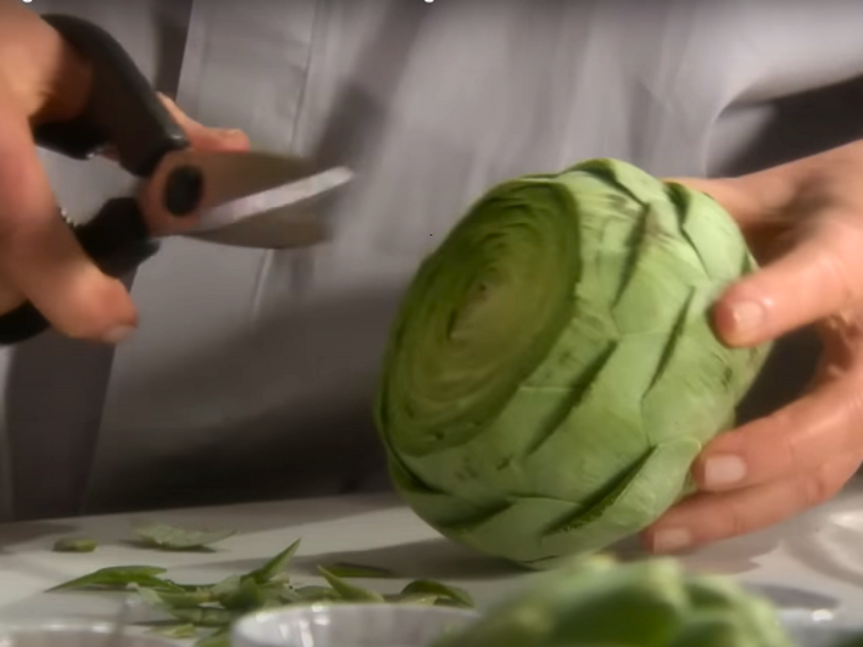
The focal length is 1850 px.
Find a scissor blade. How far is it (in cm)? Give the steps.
Position in the image: (245, 197)
Edges: (138, 197), (344, 184)
Size in the image = √((344 − 138)² + (197 − 184)²) = 206 px
True size ≈ 6.0 cm
Distance = focal length × true size / size in the image = 1850 × 6.0 / 206 = 53.9 cm
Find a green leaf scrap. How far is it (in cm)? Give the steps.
Position in the image: (115, 578)
Edges: (48, 590), (164, 571)
Size in the image = √((164 − 48)² + (590 − 571)²) = 118 px
True size ≈ 3.0 cm
Distance = focal length × true size / size in the image = 1850 × 3.0 / 118 = 47.0 cm
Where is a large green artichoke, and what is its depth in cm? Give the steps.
Position in the image: (563, 361)
Edges: (450, 537), (678, 186)
Size in the image = √((678 − 450)² + (537 − 186)²) = 419 px
True size ≈ 10.7 cm
Distance = focal length × true size / size in the image = 1850 × 10.7 / 419 = 47.2 cm
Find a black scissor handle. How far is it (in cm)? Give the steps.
Position in the image: (112, 105)
Edges: (62, 15), (148, 174)
Size in the image = √((148 − 62)² + (174 − 15)²) = 181 px
True size ≈ 5.1 cm
Distance = focal length × true size / size in the image = 1850 × 5.1 / 181 = 52.1 cm
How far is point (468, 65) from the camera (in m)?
0.657
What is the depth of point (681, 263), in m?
0.468
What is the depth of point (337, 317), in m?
0.630
